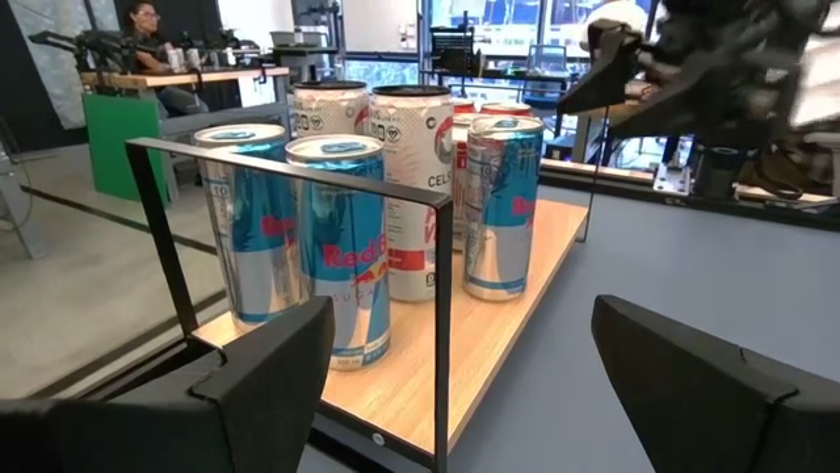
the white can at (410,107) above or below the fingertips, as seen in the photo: above
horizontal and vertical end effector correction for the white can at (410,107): left by 0.02 m, up by 0.04 m
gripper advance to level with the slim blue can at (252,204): 0.15 m
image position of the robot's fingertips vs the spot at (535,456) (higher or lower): higher
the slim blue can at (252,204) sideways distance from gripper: left by 0.11 m
